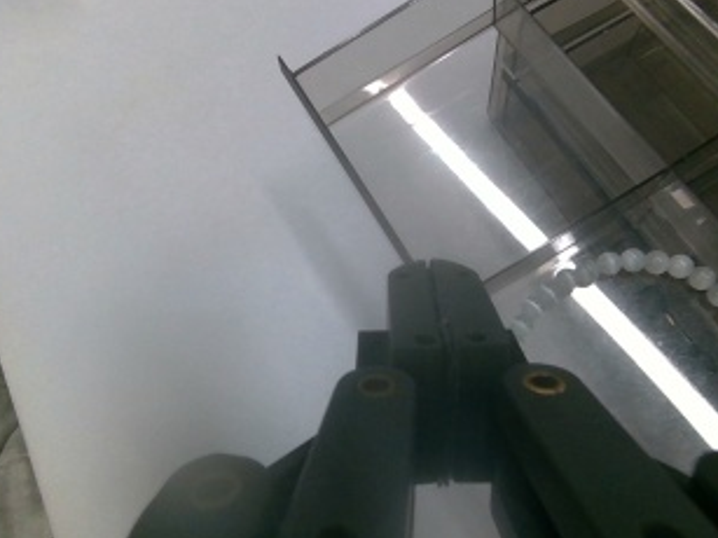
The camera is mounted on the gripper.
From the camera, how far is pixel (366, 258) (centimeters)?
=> ~21.7 cm.
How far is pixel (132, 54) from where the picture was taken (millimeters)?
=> ~276 mm.
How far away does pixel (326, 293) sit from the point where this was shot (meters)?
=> ~0.216 m.
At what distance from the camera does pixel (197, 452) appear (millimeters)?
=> ~207 mm.
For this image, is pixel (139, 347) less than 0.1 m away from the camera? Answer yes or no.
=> No.
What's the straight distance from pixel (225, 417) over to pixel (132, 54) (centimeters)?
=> ~19.8 cm.
